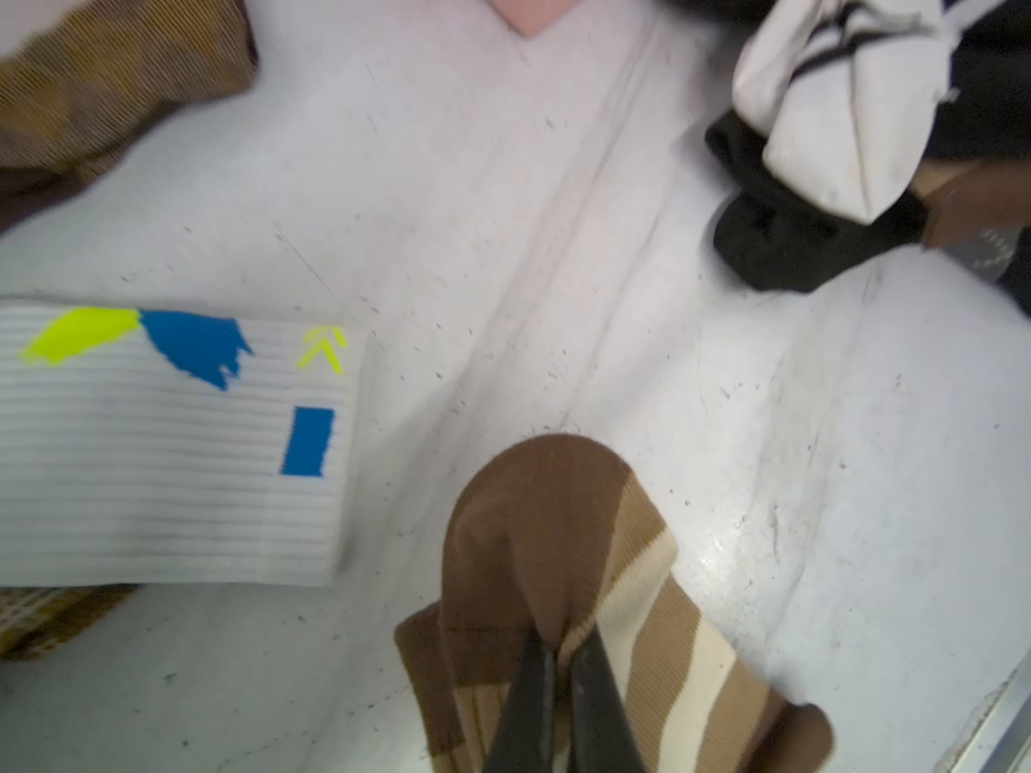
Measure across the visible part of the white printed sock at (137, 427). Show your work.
Actual size ≈ 8.2 cm
Edge pixels: (136, 583), (139, 308)
Size in the image = √((139 - 136)² + (583 - 308)²) = 275 px
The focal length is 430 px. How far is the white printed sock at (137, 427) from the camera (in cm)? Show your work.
Distance = focal length × actual size / size in the image = 430 × 8.2 / 275 = 12.8 cm
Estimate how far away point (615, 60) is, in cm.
19.1
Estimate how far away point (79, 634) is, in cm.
14.0
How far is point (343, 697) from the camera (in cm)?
14.6
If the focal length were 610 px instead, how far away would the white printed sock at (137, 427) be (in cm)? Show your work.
Distance = focal length × actual size / size in the image = 610 × 8.2 / 275 = 18.2 cm
